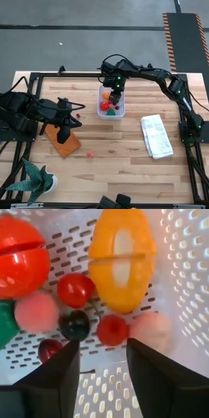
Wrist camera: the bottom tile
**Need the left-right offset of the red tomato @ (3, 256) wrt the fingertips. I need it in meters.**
0.059 left

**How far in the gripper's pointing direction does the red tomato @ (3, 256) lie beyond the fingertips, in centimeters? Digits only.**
1.6

